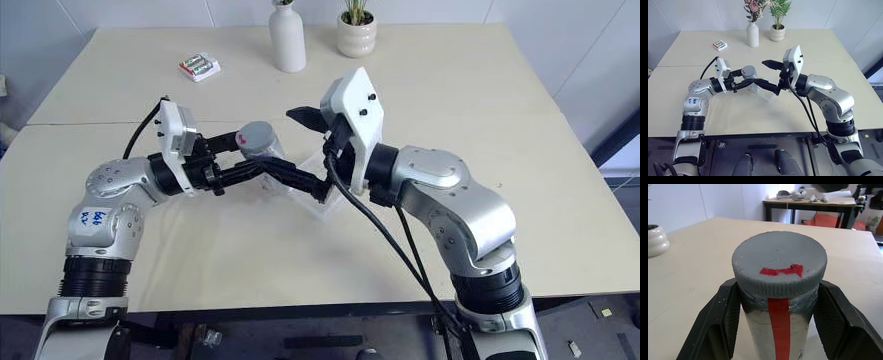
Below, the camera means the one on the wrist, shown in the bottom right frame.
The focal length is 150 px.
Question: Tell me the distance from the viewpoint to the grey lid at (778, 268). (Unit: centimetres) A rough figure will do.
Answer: Looks like 6 centimetres.

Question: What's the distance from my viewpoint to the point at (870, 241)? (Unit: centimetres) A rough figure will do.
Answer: Close to 50 centimetres.

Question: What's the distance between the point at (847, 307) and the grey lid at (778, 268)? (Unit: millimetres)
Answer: Somewhere around 34 millimetres.

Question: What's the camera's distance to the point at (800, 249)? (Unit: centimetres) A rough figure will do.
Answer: 7 centimetres from the camera.

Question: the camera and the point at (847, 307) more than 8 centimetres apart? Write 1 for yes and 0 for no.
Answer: 0

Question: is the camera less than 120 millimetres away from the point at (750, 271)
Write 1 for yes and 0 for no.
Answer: 1

